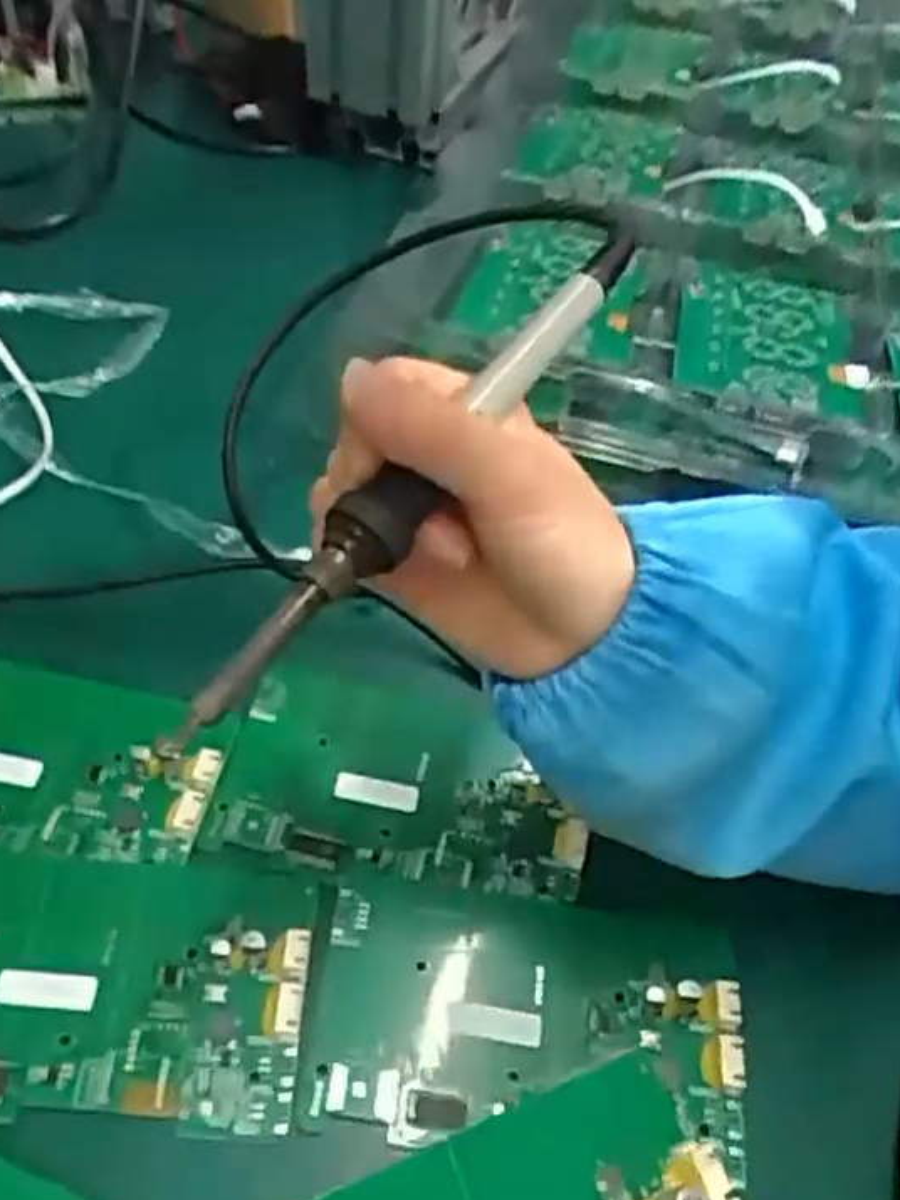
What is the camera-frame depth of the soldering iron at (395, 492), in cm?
27.9
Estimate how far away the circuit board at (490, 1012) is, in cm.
33.0
